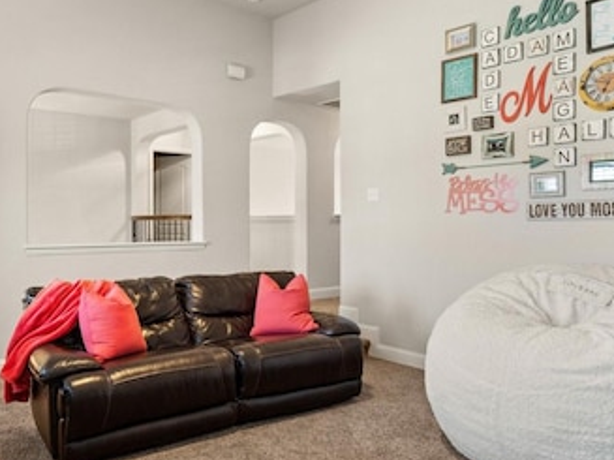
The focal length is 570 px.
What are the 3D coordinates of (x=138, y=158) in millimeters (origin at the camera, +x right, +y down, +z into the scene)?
(-2675, -1121, 8686)

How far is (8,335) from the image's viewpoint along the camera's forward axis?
4207 millimetres

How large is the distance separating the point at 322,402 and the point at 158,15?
12.2ft

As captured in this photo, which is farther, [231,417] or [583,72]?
[583,72]

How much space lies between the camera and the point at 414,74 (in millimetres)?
4778

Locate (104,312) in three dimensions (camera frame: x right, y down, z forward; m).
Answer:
(-1.11, 0.45, 3.00)

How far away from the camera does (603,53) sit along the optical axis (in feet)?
12.5

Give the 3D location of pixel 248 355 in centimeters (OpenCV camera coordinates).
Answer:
(-34, 71, 322)

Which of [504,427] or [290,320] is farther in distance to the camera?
[290,320]

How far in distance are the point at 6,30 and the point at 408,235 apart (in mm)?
3608

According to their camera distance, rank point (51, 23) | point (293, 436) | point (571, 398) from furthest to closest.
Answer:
point (51, 23) → point (293, 436) → point (571, 398)

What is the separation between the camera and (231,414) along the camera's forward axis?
3144 mm

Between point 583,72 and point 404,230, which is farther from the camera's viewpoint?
point 404,230

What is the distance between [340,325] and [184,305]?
1.03 metres

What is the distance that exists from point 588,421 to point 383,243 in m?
2.74

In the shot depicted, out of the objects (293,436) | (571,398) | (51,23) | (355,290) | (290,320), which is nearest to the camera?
(571,398)

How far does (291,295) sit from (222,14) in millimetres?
3247

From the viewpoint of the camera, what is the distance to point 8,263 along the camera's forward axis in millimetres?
4213

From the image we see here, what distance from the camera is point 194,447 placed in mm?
2915

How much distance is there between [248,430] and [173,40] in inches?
145

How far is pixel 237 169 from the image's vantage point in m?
5.76

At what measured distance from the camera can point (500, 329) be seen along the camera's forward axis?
2778mm

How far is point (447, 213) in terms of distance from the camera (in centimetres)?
459
